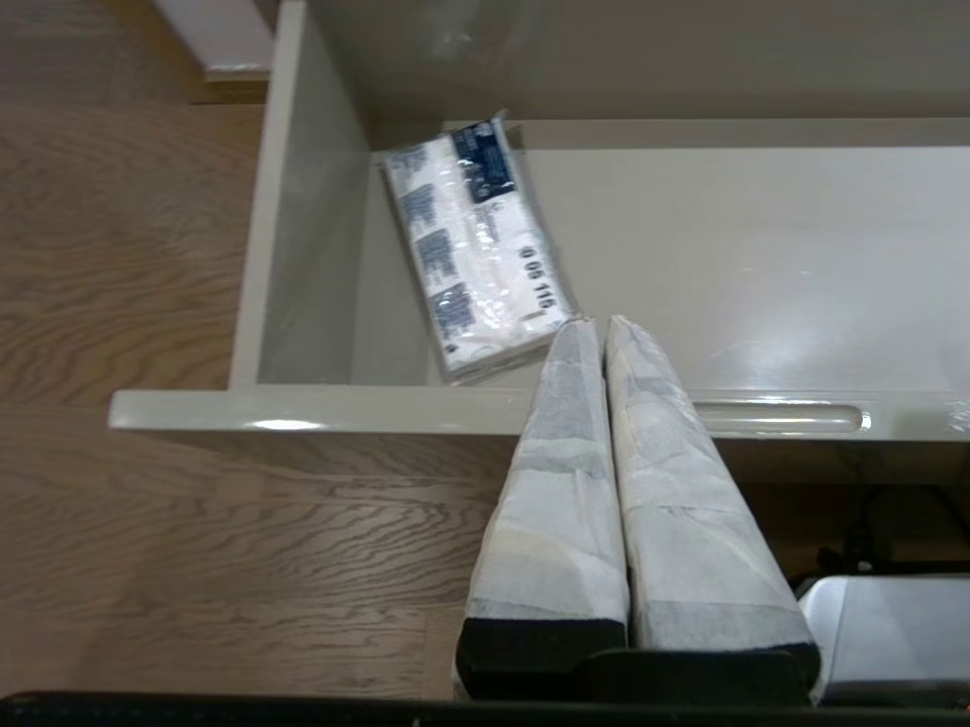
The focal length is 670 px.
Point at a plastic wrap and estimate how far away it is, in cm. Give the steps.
Location: (497, 299)
Edge pixels: (417, 270), (539, 227)
Span in pixels = √((539 - 417)² + (270 - 227)²) = 129 px
Real span ≈ 9.8 cm
Distance from the camera = focal length · real span / span in pixels = 670 · 9.8 / 129 = 50.9 cm
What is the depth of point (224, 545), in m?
0.882
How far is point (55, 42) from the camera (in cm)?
112.9
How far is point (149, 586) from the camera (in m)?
0.879
